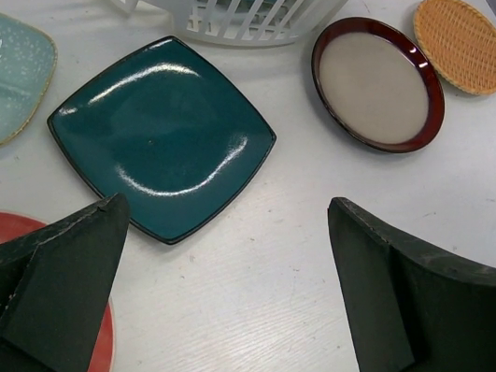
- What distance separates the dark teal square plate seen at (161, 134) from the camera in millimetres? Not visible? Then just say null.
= 372
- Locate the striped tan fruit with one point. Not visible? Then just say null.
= null
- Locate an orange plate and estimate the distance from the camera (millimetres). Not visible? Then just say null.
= (461, 42), 572 millimeters
